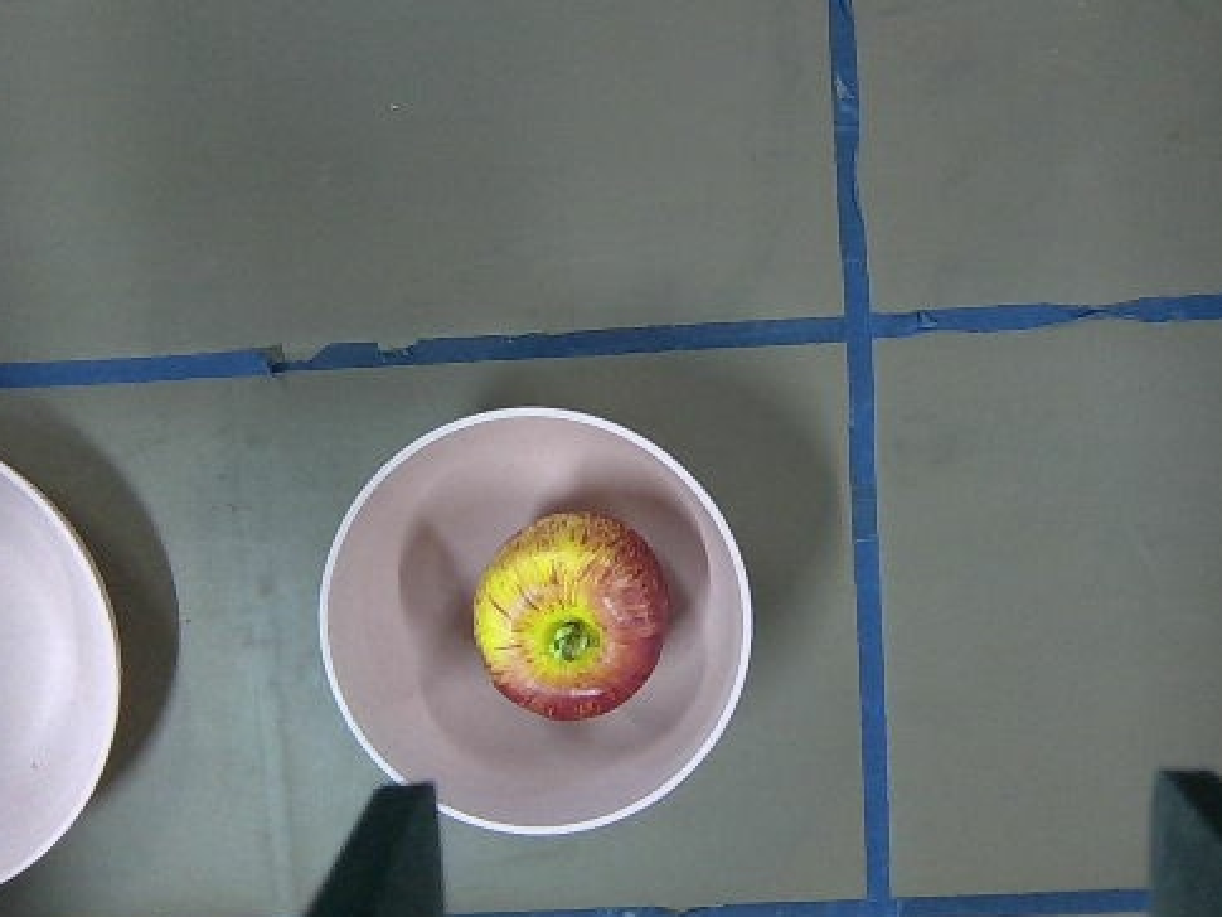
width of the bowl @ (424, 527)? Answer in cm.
15.0
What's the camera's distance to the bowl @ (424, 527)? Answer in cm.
45.1
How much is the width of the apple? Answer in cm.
6.7
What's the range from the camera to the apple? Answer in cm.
40.5
